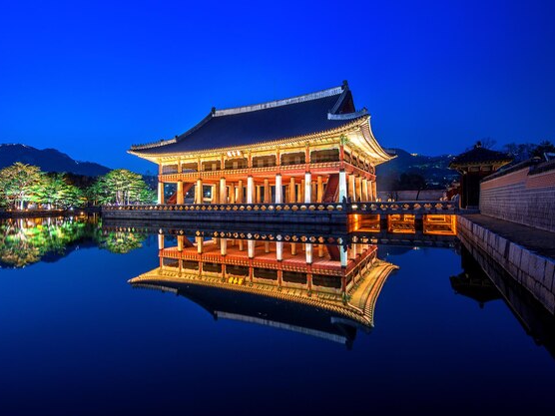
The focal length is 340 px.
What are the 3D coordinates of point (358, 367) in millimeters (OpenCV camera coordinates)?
(896, 1765, 3739)

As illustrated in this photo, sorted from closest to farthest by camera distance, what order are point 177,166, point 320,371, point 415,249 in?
point 320,371, point 415,249, point 177,166

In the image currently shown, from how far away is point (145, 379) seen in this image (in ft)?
11.2

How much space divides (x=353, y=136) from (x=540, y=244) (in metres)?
19.0

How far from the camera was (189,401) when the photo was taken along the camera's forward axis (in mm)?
3070

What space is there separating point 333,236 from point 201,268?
9906 mm

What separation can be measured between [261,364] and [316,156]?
23.5 meters

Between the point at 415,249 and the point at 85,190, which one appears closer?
the point at 415,249

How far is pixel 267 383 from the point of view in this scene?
340 cm

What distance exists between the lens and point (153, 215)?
105 ft

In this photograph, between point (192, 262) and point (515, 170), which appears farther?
point (515, 170)

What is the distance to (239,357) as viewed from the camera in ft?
13.1

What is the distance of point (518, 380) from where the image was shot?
11.5 feet

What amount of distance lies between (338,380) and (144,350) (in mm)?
2411

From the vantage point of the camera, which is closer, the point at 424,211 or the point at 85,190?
the point at 424,211

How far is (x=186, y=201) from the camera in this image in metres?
57.5

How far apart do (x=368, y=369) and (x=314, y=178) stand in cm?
2825

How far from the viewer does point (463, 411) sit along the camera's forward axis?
2952 millimetres

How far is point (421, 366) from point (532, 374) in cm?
109

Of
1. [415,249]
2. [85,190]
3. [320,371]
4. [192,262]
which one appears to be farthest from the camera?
[85,190]

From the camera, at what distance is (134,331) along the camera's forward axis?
4823 mm

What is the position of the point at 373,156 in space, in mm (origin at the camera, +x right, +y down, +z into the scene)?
(9481, -5130, 33461)

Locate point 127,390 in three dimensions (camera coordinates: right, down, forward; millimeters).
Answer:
(-1470, 1785, 3230)
